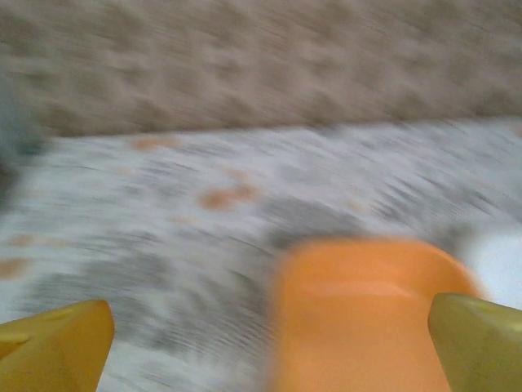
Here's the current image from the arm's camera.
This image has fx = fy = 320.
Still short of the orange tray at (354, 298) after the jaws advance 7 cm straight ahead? yes
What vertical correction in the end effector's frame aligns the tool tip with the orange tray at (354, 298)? 15.3 cm down
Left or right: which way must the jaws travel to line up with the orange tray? right
